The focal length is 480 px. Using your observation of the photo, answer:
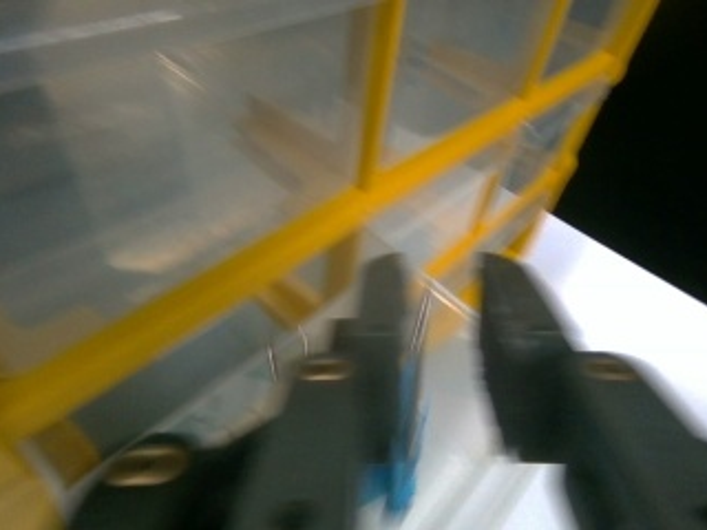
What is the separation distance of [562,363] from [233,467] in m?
0.051

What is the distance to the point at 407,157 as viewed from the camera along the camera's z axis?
185 millimetres

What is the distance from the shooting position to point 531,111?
0.790 ft

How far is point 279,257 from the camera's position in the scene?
146 mm

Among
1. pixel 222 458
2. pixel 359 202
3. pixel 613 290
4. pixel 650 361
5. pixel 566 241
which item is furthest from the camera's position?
pixel 566 241

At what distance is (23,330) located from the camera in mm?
110

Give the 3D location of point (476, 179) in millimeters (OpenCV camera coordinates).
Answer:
(62, -43, 236)

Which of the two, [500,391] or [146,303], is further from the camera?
[146,303]

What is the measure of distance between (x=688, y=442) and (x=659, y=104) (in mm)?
786

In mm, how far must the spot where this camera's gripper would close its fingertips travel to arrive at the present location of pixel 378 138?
66

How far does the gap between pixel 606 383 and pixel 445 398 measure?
1.005 ft

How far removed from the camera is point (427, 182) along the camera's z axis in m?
0.194

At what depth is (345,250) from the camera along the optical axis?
191 millimetres

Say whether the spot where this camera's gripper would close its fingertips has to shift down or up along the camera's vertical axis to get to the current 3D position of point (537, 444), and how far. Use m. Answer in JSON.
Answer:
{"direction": "down", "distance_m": 0.023}

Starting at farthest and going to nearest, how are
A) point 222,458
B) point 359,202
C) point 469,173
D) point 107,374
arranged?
point 469,173
point 359,202
point 107,374
point 222,458

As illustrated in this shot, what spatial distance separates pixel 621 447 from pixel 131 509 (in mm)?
57

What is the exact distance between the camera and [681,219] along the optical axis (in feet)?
2.312

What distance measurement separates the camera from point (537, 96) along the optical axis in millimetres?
244

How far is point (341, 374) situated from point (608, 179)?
830 mm

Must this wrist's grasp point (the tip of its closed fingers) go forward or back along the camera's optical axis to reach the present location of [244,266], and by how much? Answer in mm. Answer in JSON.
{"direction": "forward", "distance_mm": 28}

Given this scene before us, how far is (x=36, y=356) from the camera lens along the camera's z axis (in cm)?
11.1

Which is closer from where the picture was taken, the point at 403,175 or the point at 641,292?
the point at 403,175

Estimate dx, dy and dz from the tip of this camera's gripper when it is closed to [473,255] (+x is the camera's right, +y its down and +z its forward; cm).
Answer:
(6.3, -1.4, 20.8)

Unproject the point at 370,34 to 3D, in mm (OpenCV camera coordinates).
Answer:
(5, -65, 134)

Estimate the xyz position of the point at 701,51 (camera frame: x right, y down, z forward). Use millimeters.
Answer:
(473, -290, 609)

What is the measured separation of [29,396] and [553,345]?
10.7 centimetres

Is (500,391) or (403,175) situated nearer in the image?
(500,391)
